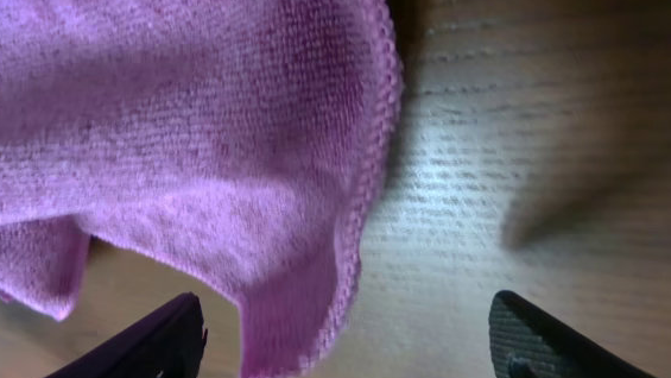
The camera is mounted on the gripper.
Operator: Checking: how far is point (424, 238) from my camera right now?
Robot: The image puts point (424, 238) at a depth of 110mm.
Operator: Checking: how far is point (77, 45) from my camera right now?
Robot: The image puts point (77, 45) at a depth of 111mm.
Operator: Checking: how far is point (286, 275) from my camera right now?
Robot: The image puts point (286, 275) at a depth of 126mm.
Operator: Checking: how far is point (419, 358) from my camera right now?
Robot: The image puts point (419, 358) at a depth of 143mm.
Operator: Checking: how far is point (257, 326) from my camera right now?
Robot: The image puts point (257, 326) at a depth of 122mm.
